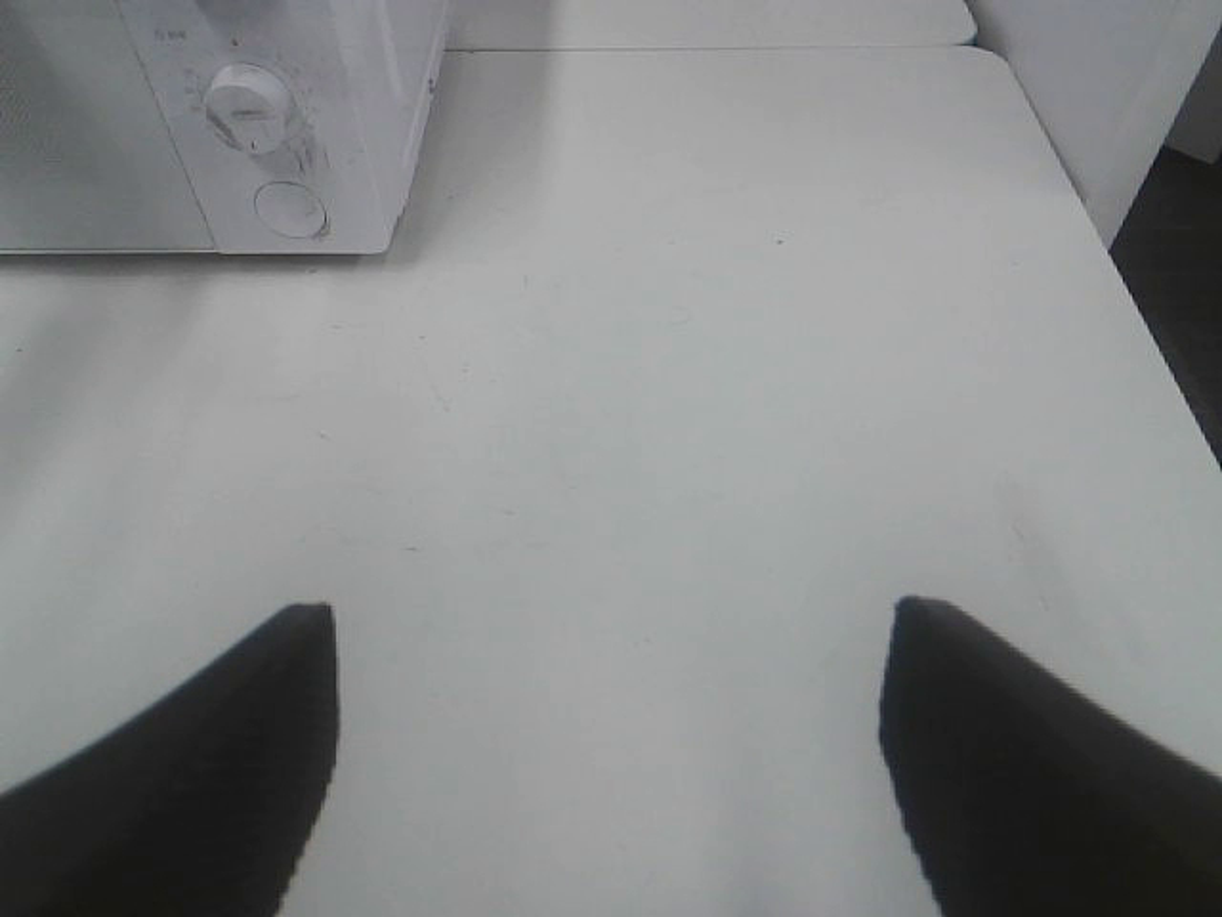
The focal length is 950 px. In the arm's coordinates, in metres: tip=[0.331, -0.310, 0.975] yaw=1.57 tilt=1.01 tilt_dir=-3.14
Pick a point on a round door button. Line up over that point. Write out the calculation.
Round door button: at (291, 209)
Going straight down, the gripper lands: below the picture
Gap right in the picture ≈ -0.159 m
Gap up in the picture ≈ 0.340 m
Picture right, in the arm's axes = (cos(yaw), sin(yaw)) = (cos(1.57), sin(1.57)) = (0.001, 1.000)
Picture up, in the arm's axes = (-sin(yaw), cos(yaw)) = (-1.000, 0.001)
Move = gap right * picture right + gap up * picture up = -0.159 * (0.001, 1.000) + 0.340 * (-1.000, 0.001) = (-0.340, -0.159) m
Target = tip + move = (0.331, -0.310) + (-0.340, -0.159) = (-0.009, -0.469) m
Distance to move = sqrt((-0.340)^2 + (-0.159)^2) = 0.375 m
Already lined up (within 0.02 m)? 0.375 >= 0.02, so no
